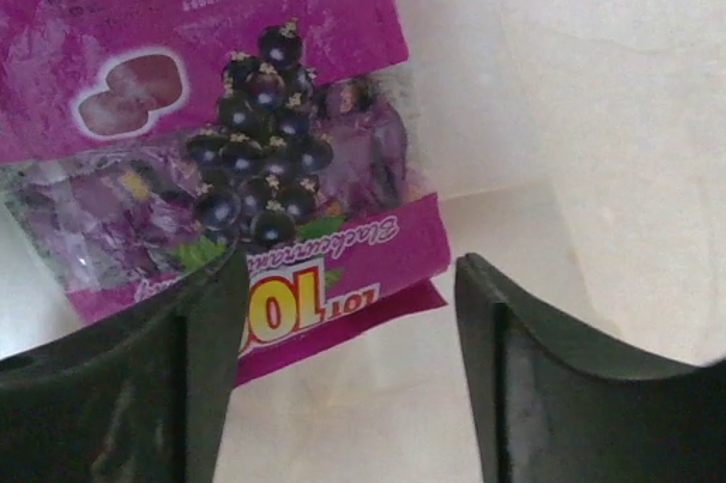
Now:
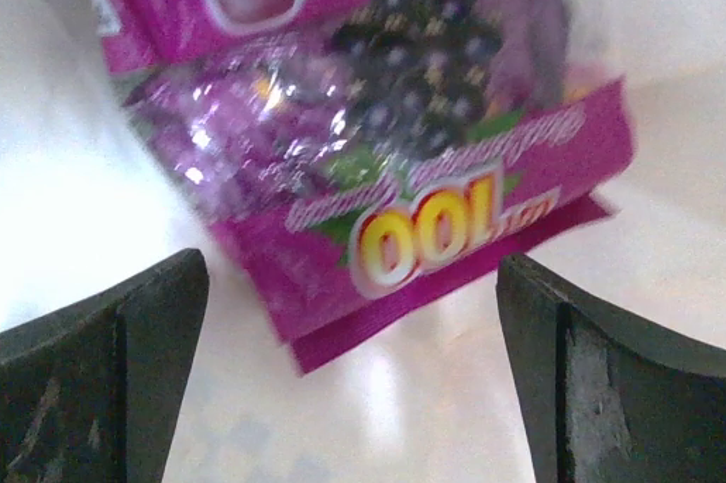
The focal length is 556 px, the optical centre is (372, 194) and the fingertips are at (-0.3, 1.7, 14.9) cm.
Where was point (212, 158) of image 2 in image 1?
[76, 238]
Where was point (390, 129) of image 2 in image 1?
[229, 226]
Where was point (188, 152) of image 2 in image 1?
[55, 231]
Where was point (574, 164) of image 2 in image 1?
[392, 263]
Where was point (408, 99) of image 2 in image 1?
[248, 201]
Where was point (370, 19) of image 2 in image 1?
[216, 134]
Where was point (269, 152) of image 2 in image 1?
[127, 237]
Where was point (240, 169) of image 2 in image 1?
[100, 249]
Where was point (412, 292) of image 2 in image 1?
[249, 363]
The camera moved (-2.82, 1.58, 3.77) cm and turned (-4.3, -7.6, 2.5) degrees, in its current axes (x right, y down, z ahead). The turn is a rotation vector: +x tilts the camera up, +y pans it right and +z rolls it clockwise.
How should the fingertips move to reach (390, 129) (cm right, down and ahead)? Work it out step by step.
Same point in image 1: (229, 226)
Lens distortion: small
With the camera's turn undone = (229, 226) rotated by (4.3, 7.6, -2.5) degrees = (306, 188)
Shift in x = 306 - 390 = -84 px
Pixels from centre = 306 - 372 = -66 px
Depth = (focal length * move right - pixels from centre * move ahead) / shift = (556 * (-2.82) - (-66) * 3.77) / (-84) = (-1567.92 - (-248.82)) / (-84) = -1319.1 / (-84) = 15.7 cm
Right of the camera = (x - centre x) * depth / focal length = (390 - 372) * 15.7 / 556 = 0.5 cm
Down from the camera = (y - centre y) * depth / focal length = (129 - 194) * 15.7 / 556 = -1.8 cm
From the fingertips = (right, down, depth) - fingertips = (0.5, -1.8, 15.7) - (-0.3, 1.7, 14.9) = (0.8, -3.5, 0.8) cm
Would the fingertips close on that exact spot? no
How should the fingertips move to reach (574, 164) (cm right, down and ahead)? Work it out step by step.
Same point in image 1: (392, 263)
Lens distortion: small
With the camera's turn undone = (392, 263) rotated by (4.3, 7.6, -2.5) degrees = (468, 219)
Shift in x = 468 - 574 = -106 px
Pixels from centre = 468 - 372 = 96 px
Depth = (focal length * move right - pixels from centre * move ahead) / shift = (556 * (-2.82) - 96 * 3.77) / (-106) = (-1567.92 - 361.92) / (-106) = -1929.84 / (-106) = 18.2 cm
Right of the camera = (x - centre x) * depth / focal length = (574 - 372) * 18.2 / 556 = 6.6 cm
Down from the camera = (y - centre y) * depth / focal length = (164 - 194) * 18.2 / 556 = -1.0 cm
From the fingertips = (right, down, depth) - fingertips = (6.6, -1.0, 18.2) - (-0.3, 1.7, 14.9) = (6.9, -2.7, 3.3) cm
Would the fingertips close on that exact spot? no
